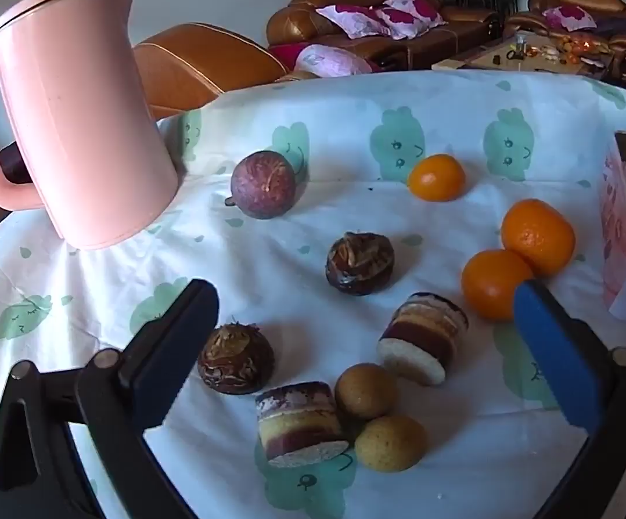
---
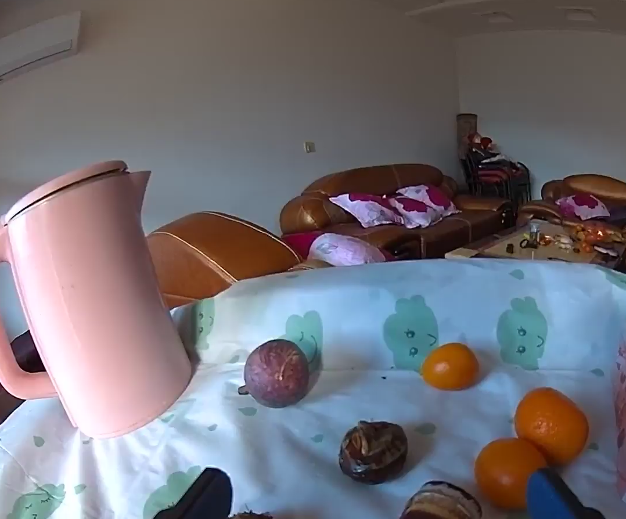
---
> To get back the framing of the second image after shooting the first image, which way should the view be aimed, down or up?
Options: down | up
up
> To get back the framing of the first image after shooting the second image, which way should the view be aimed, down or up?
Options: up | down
down
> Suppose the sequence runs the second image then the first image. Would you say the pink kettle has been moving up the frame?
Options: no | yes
yes
